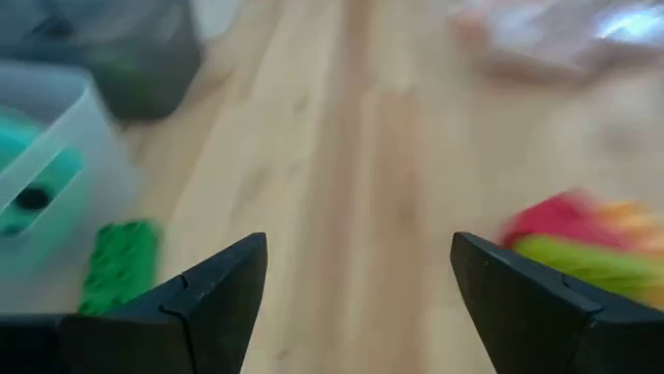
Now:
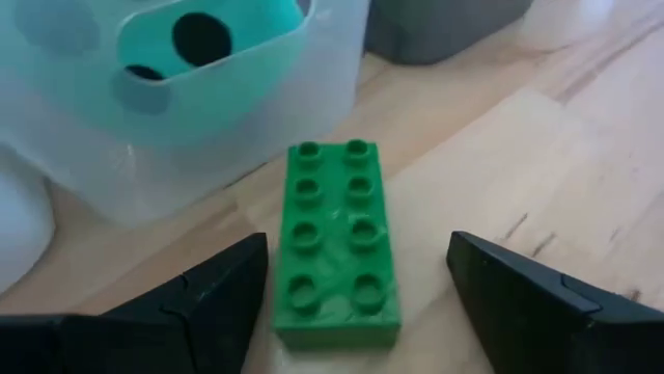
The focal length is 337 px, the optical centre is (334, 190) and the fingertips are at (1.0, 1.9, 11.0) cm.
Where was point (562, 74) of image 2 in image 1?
[241, 86]
